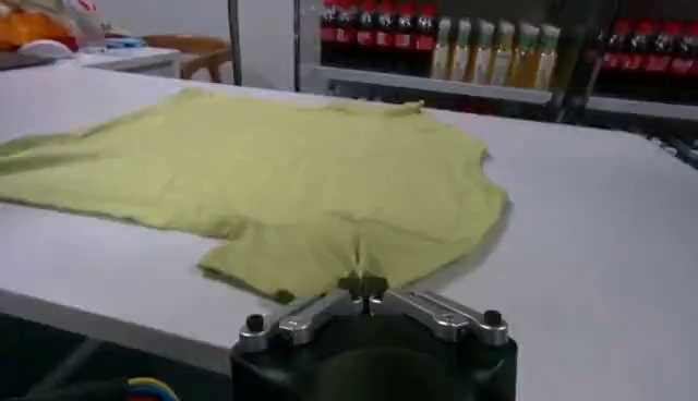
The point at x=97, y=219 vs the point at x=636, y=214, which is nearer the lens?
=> the point at x=97, y=219
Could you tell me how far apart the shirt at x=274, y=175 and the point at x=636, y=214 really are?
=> 38 centimetres
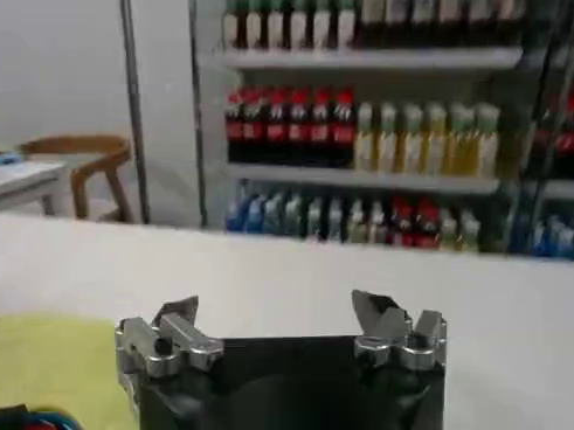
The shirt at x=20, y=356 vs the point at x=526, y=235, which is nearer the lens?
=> the shirt at x=20, y=356
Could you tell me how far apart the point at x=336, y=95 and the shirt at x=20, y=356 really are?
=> 117 centimetres
